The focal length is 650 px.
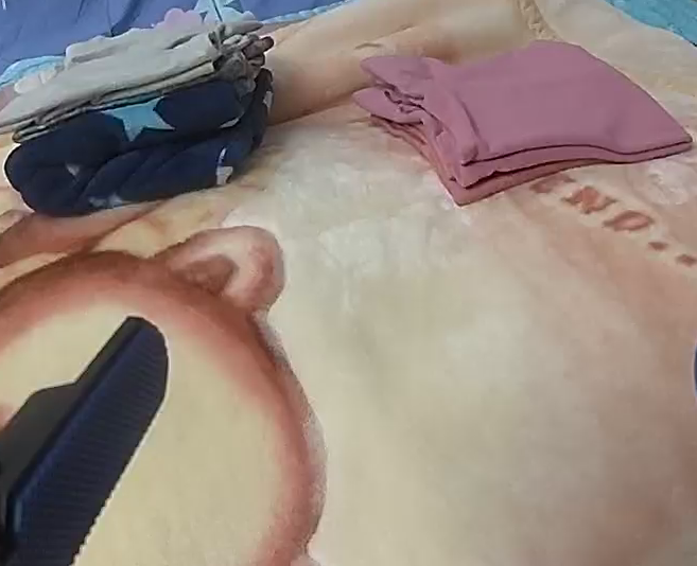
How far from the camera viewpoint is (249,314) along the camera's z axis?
0.414 meters

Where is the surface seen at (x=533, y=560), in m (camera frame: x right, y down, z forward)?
(0.077, 0.129, 0.270)

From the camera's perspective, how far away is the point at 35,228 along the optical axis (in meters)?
0.514

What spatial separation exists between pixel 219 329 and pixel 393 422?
0.431ft

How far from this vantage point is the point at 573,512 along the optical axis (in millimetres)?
283

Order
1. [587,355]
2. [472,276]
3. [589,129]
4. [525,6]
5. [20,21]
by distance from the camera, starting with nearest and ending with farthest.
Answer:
[587,355] → [472,276] → [589,129] → [525,6] → [20,21]

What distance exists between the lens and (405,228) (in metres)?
0.450

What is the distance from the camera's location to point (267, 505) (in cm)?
31.1

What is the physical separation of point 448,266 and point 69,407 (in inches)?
13.38

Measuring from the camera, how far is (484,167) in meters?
0.452

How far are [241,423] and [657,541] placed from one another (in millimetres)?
218

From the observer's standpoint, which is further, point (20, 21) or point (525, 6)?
point (20, 21)

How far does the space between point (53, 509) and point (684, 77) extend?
2.200ft

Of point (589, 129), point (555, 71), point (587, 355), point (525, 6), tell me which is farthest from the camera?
point (525, 6)

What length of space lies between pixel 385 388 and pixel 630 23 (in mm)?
647

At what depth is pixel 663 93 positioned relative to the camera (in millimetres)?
554

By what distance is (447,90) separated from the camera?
1.775 feet

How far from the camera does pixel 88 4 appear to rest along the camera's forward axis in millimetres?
1011

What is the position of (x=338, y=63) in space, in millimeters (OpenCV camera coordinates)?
(-13, -249, 716)

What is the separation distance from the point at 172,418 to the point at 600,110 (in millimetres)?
390

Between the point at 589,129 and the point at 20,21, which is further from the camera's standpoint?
the point at 20,21

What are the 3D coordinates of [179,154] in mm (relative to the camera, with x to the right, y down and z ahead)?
(-137, -99, 510)

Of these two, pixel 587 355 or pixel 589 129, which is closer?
pixel 587 355
